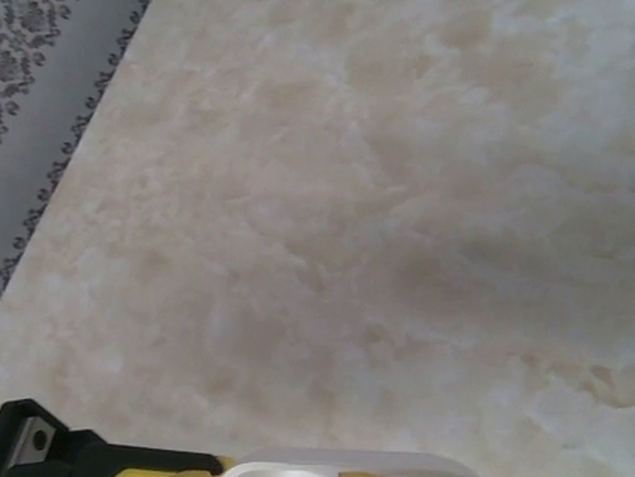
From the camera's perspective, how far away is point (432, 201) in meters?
0.412

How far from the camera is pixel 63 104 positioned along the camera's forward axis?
0.644 m

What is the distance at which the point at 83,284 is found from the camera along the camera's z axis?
50.9 centimetres

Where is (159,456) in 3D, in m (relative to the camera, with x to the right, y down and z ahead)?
(-0.041, 0.057, 0.148)

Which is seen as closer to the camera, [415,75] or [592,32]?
[592,32]

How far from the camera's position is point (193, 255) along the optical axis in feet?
1.552

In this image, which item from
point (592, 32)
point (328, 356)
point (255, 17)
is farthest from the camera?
point (255, 17)

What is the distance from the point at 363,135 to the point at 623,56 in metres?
0.177

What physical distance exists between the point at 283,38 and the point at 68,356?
1.099 ft

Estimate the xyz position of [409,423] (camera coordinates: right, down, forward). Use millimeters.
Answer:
(56, 112, 356)

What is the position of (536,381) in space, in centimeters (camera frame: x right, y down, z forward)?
(12.5, 8.2, 34.0)

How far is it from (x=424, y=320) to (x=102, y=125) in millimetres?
390

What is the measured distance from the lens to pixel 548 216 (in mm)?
377

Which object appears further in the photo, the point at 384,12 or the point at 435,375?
the point at 384,12

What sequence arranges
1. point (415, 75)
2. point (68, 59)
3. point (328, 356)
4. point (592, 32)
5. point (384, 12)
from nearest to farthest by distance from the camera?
point (328, 356) < point (592, 32) < point (415, 75) < point (384, 12) < point (68, 59)

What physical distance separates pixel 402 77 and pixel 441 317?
19.5 centimetres

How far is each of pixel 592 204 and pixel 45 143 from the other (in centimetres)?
54.0

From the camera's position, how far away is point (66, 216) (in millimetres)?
554

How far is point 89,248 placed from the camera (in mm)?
524

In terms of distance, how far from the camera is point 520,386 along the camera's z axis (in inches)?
13.48

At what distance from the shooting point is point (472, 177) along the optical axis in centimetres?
40.8

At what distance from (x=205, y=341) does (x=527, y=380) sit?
0.737ft

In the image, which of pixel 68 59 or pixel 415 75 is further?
pixel 68 59
